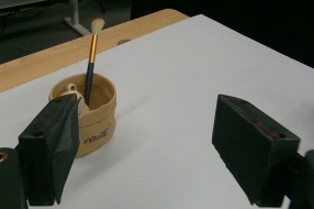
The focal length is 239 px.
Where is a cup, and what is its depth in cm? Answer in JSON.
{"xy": [93, 118], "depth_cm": 26.5}
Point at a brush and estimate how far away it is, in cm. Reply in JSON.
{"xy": [90, 61], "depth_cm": 28.8}
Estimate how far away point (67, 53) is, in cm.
49.8
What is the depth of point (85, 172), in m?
0.29
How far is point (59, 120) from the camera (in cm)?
7.9
